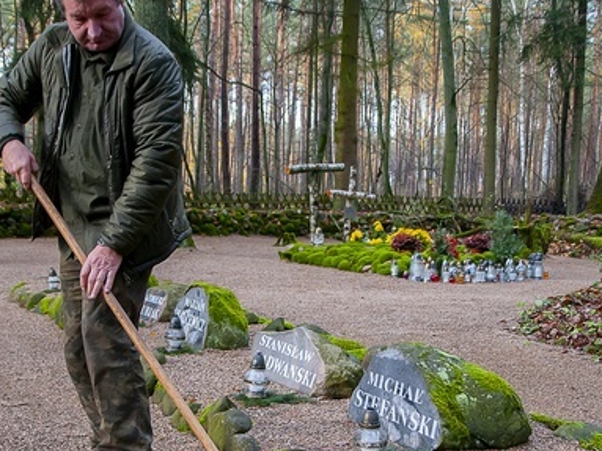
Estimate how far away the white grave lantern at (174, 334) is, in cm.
519.5
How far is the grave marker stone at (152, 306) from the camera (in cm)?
620.3
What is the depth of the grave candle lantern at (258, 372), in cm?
392.6
